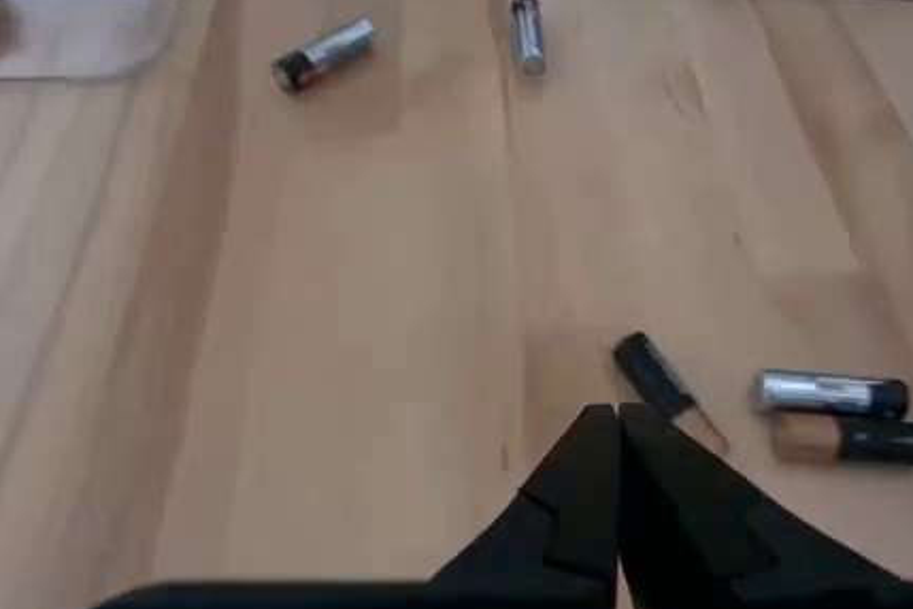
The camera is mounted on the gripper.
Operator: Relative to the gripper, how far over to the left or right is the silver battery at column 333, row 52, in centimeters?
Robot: Left by 10.7 cm.
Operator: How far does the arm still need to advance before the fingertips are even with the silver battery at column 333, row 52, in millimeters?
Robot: Around 232 mm.
